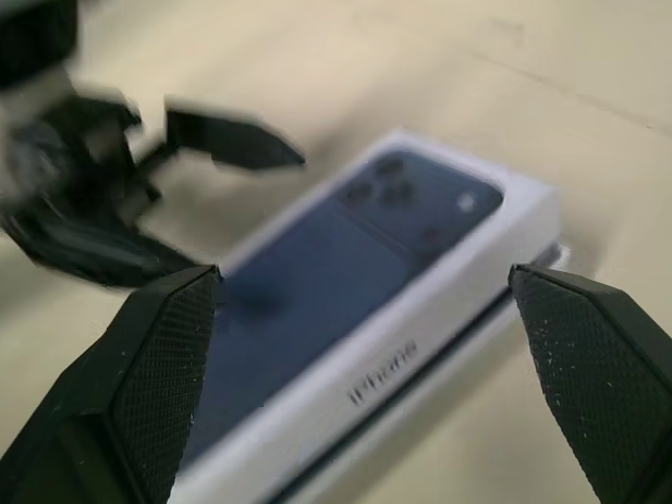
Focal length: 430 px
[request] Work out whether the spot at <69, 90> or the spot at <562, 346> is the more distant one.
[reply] spot at <69, 90>
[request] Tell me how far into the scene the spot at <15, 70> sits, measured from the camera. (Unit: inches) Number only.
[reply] 6.4
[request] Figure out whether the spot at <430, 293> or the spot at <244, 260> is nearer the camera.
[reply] spot at <430, 293>
